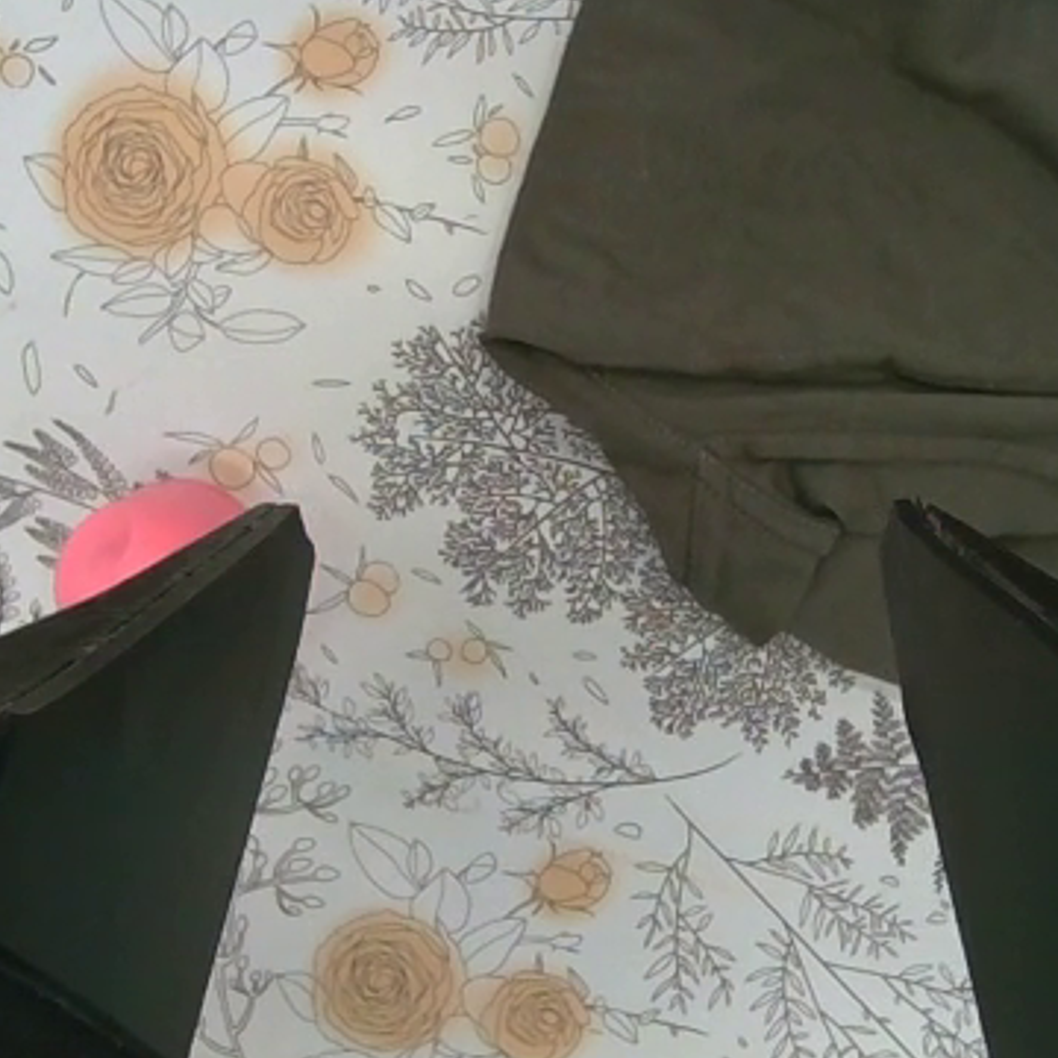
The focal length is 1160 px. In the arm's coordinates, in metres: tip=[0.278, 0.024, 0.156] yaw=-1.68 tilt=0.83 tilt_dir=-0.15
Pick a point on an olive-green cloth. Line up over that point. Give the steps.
Olive-green cloth: pixel (1035, 154)
Where the gripper would land: (577, 435)
Error right in the picture ≈ 0.107 m
Error up in the picture ≈ 0.066 m
Picture right, in the arm's axes = (cos(yaw), sin(yaw)) = (cos(-1.68), sin(-1.68)) = (-0.109, -0.994)
Picture up, in the arm's axes = (-sin(yaw), cos(yaw)) = (0.994, -0.109)
Move = error right * picture right + error up * picture up = 0.107 * (-0.109, -0.994) + 0.066 * (0.994, -0.109) = (0.054, -0.114) m
Goal = tip + move = (0.278, 0.024) + (0.054, -0.114) = (0.332, -0.090) m
Distance to move = sqrt(0.054^2 + (-0.114)^2) = 0.126 m
Already lined up (within 0.02 m)? 0.126 >= 0.02, so no
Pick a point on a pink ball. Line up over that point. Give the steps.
Pink ball: pixel (127, 536)
Where the gripper would land: (577, 435)
Error right in the picture ≈ -0.101 m
Error up in the picture ≈ -0.020 m
Picture right, in the arm's axes = (cos(yaw), sin(yaw)) = (cos(-1.68), sin(-1.68)) = (-0.109, -0.994)
Picture up, in the arm's axes = (-sin(yaw), cos(yaw)) = (0.994, -0.109)
Move = error right * picture right + error up * picture up = -0.101 * (-0.109, -0.994) + (-0.020) * (0.994, -0.109) = (-0.009, 0.103) m
Goal = tip + move = (0.278, 0.024) + (-0.009, 0.103) = (0.269, 0.127) m
Distance to move = sqrt((-0.009)^2 + 0.103^2) = 0.103 m
Already lined up (within 0.02 m)? 0.103 >= 0.02, so no
